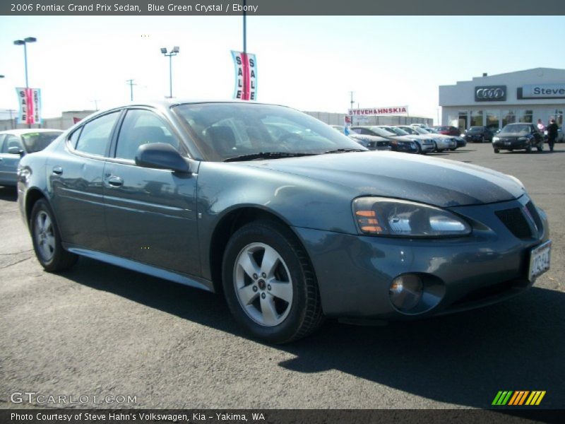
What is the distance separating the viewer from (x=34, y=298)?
444 centimetres

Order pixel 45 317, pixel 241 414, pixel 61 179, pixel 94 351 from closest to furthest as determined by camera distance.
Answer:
pixel 241 414, pixel 94 351, pixel 45 317, pixel 61 179

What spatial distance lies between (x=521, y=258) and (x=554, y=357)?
0.56 m

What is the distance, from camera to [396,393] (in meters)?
2.69

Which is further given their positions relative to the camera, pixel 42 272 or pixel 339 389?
pixel 42 272

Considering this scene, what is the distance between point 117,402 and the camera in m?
2.71

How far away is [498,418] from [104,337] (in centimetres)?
235

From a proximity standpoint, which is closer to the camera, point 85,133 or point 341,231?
point 341,231

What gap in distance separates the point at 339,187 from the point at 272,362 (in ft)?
3.38

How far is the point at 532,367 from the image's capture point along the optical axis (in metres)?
2.91

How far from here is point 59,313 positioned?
406 cm

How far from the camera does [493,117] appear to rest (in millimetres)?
52906

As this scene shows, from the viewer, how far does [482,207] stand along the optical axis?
309 centimetres

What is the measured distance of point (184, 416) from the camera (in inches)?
101

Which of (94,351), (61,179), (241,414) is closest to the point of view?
(241,414)

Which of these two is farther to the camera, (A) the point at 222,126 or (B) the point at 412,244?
(A) the point at 222,126

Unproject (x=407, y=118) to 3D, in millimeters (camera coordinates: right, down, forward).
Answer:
(16541, -12417, 74562)

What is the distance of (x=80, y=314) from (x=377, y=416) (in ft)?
7.95

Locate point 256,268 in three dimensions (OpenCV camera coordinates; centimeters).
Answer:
(-15, 34, 336)

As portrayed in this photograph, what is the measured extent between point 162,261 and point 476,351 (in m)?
2.13

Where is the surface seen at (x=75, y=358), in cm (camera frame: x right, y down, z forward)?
(-120, 85, 324)

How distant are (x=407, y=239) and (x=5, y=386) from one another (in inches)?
87.1

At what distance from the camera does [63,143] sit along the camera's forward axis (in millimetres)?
5156
